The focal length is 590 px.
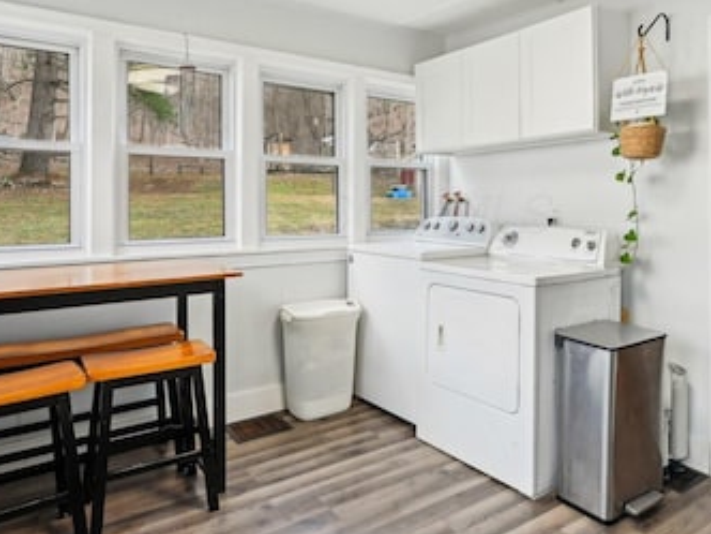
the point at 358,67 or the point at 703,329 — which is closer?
the point at 703,329

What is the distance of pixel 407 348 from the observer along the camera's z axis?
3.32m

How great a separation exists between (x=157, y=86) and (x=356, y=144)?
4.04ft

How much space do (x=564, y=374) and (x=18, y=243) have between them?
2.61 m

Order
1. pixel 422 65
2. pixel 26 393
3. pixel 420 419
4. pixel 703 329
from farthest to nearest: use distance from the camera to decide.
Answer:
pixel 422 65 → pixel 420 419 → pixel 703 329 → pixel 26 393

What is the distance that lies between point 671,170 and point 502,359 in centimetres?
124

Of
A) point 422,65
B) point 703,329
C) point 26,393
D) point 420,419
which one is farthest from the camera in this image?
point 422,65

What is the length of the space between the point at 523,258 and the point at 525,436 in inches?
42.1

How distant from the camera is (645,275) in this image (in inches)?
112

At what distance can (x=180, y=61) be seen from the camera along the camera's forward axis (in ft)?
10.6

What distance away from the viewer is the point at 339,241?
3.83 m

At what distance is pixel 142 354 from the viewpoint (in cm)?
246

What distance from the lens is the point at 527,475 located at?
2.55 m

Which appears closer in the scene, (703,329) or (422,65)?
(703,329)

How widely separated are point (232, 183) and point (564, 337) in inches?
80.8

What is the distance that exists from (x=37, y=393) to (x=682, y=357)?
8.87ft

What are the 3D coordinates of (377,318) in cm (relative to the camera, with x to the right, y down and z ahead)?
(15, 29, 356)

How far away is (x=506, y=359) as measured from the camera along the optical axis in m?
2.60

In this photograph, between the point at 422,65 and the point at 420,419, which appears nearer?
the point at 420,419

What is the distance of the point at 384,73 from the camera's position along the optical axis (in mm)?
3813

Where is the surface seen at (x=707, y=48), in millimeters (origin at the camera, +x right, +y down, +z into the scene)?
(1648, -1020, 2497)

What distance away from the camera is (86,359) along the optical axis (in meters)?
2.45

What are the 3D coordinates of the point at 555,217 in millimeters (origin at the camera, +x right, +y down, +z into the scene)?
(1169, -291, 3276)
